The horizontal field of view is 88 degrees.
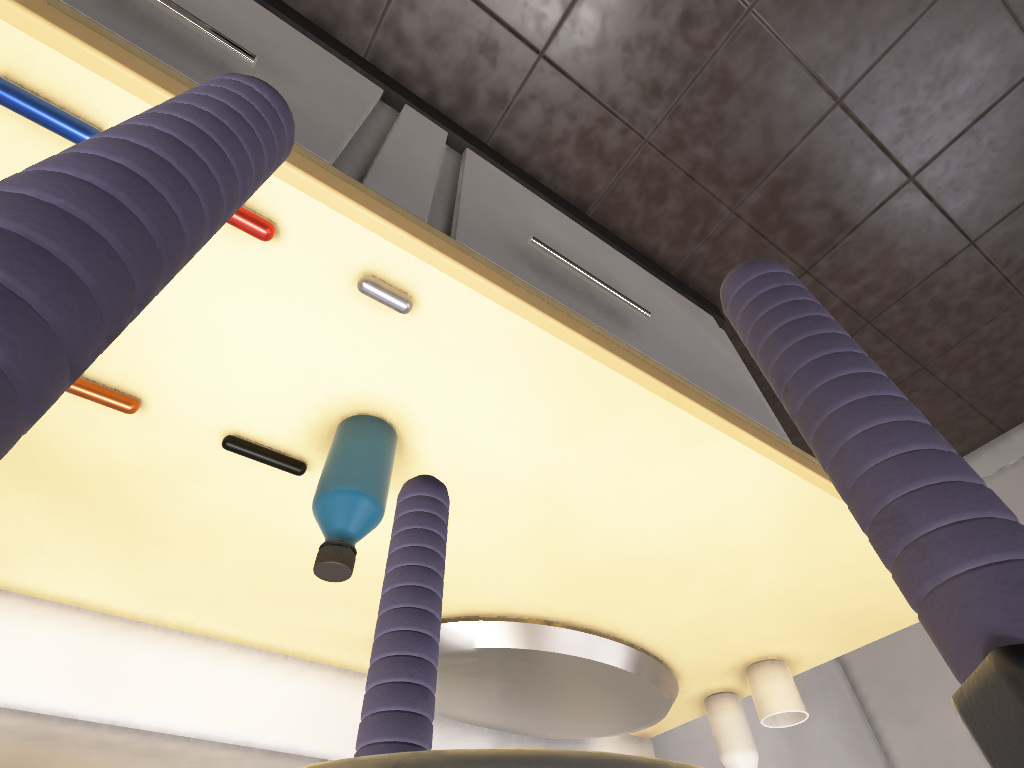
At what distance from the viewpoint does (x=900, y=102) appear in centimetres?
118.4

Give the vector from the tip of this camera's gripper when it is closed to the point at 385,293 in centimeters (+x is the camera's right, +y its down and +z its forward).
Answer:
(-9.8, -5.9, 30.3)

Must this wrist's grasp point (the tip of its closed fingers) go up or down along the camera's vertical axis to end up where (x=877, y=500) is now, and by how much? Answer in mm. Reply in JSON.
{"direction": "down", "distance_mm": 33}

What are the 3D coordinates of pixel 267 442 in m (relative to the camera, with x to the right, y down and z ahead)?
(-0.262, 0.063, 0.570)

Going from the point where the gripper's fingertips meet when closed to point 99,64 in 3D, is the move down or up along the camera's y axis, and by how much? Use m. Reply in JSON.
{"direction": "up", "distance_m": 0.192}

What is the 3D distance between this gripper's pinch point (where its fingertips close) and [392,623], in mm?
80

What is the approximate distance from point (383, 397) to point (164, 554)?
1.377 ft

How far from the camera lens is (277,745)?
2.693ft

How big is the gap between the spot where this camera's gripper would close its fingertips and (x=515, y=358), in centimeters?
36.8

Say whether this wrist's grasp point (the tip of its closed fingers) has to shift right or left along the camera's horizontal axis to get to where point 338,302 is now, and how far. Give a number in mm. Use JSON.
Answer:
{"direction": "left", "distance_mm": 144}

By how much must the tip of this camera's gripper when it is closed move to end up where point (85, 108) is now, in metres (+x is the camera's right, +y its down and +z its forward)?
(-0.283, -0.171, 0.222)

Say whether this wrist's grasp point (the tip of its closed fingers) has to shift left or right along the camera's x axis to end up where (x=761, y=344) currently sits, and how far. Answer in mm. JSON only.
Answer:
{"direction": "right", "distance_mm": 58}

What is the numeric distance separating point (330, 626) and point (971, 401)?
207.5 centimetres

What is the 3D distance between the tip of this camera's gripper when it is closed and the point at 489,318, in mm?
341

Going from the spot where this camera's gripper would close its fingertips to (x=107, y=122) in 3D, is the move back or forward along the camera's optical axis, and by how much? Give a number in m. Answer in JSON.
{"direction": "forward", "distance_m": 0.228}

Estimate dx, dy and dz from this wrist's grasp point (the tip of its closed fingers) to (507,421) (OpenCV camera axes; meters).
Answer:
(0.002, 0.056, 0.420)

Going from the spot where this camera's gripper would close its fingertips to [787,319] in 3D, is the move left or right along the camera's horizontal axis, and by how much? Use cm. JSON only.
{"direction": "right", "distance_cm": 6.2}

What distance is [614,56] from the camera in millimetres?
1112

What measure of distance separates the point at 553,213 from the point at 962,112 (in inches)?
37.63

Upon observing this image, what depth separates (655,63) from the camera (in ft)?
3.680
